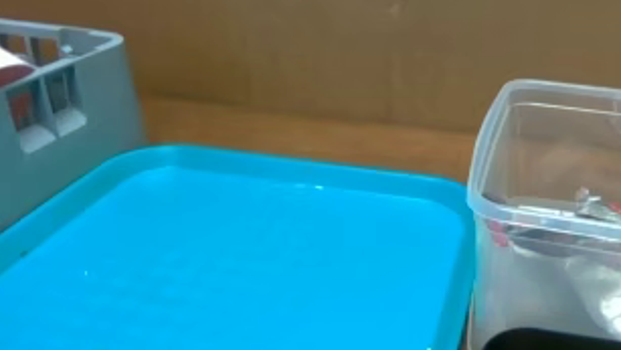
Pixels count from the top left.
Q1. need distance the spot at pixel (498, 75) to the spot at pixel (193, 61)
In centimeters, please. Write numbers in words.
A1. thirty-one centimetres

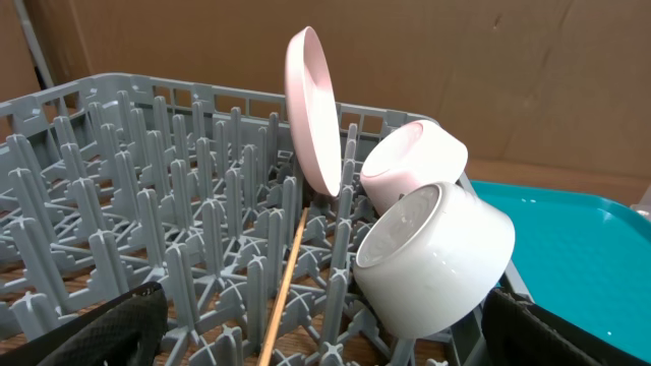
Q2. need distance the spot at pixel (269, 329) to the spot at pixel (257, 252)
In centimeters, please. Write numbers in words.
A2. nine centimetres

